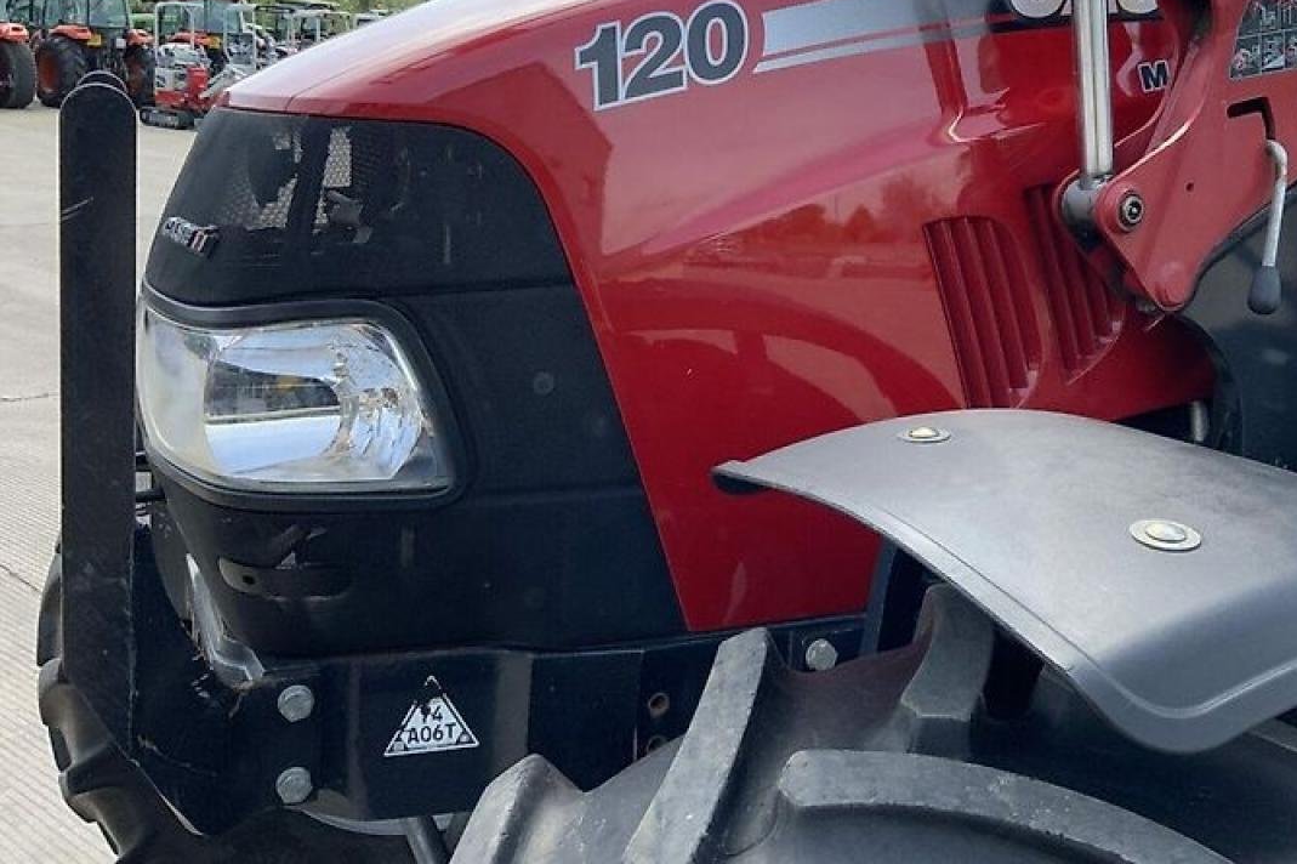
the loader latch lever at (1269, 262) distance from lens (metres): 2.27
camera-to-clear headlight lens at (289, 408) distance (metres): 2.14
